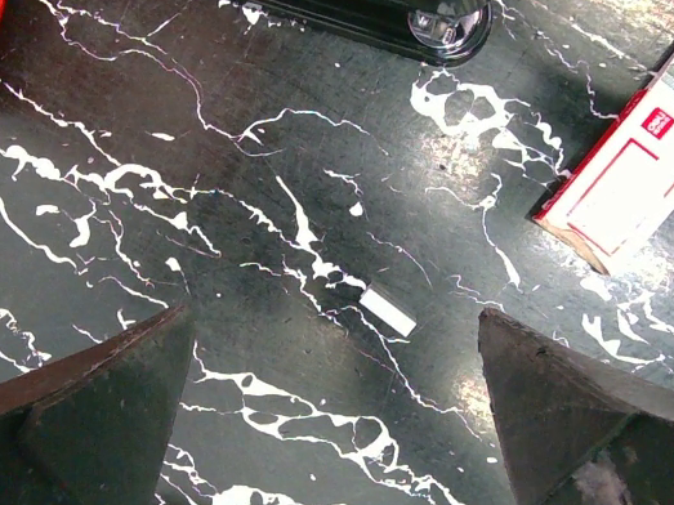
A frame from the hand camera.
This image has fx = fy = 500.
distant one of the surface at (92, 418), the surface at (490, 144): the surface at (490, 144)
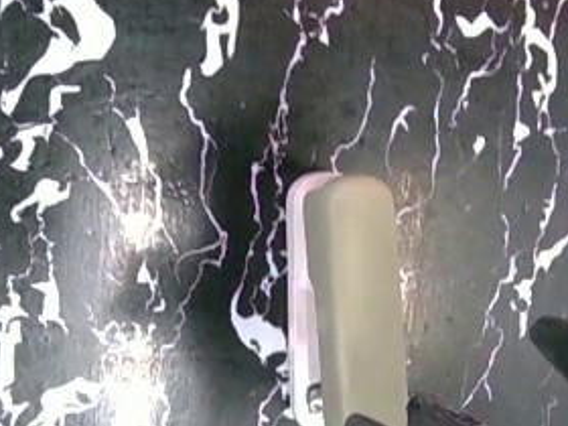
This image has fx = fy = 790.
distant one of the surface at (483, 63), the surface at (341, 246): the surface at (483, 63)
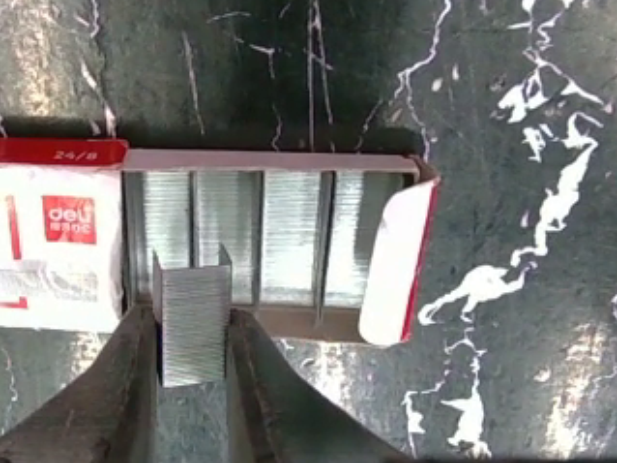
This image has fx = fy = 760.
distant one of the surface at (304, 289), the surface at (310, 53): the surface at (304, 289)
